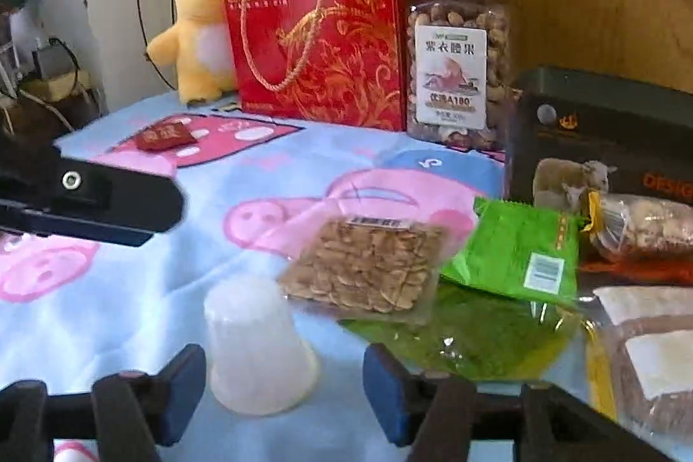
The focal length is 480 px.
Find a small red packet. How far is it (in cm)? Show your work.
Location: (165, 137)
Opposite edges: (134, 145), (188, 129)
Apparent span = √((188 − 134)² + (145 − 129)²) = 56 px
Real span ≈ 6.0 cm
Depth = focal length × real span ÷ apparent span = 480 × 6.0 ÷ 56 = 51.4 cm
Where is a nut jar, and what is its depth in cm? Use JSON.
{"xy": [460, 57], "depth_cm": 35.1}
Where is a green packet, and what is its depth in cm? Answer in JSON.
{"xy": [517, 248], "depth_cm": 21.5}
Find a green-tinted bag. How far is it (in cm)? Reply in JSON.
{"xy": [473, 336], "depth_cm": 17.5}
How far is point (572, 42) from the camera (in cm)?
39.1
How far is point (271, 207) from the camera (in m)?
0.314
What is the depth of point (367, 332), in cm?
19.5
